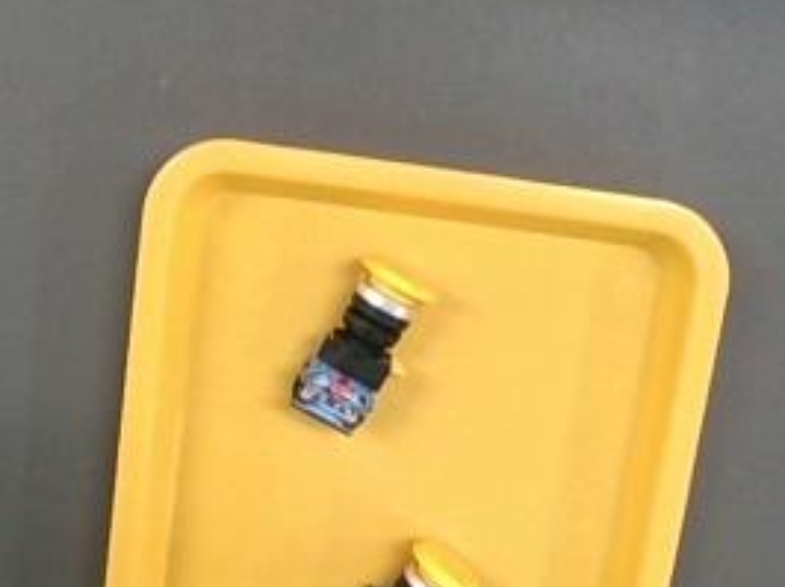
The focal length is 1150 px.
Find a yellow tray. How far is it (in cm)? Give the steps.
Pixel: (532, 438)
Endpoints: (118, 468), (677, 543)
Size in the image = √((677 - 118)² + (543 - 468)²) = 564 px
True size ≈ 26.6 cm
Depth = focal length · true size / size in the image = 1150 · 26.6 / 564 = 54.2 cm
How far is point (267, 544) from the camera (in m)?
0.569
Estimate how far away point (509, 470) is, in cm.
55.9
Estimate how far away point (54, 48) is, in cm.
53.2
